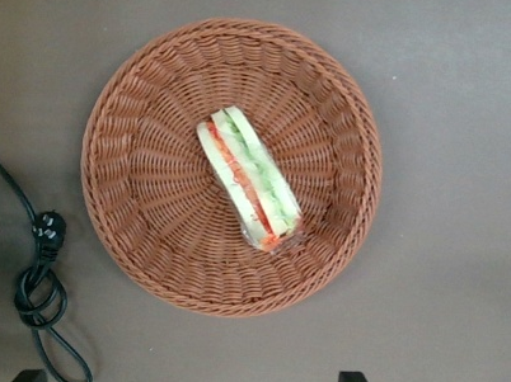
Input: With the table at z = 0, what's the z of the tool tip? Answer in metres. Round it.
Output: 0.39 m
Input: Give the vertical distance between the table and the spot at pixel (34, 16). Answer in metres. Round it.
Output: 0.00 m
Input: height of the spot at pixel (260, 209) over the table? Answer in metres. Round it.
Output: 0.11 m
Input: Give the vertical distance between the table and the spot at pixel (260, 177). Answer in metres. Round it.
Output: 0.09 m
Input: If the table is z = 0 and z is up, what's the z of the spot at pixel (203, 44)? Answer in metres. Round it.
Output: 0.04 m
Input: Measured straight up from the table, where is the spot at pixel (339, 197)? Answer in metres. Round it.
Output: 0.02 m
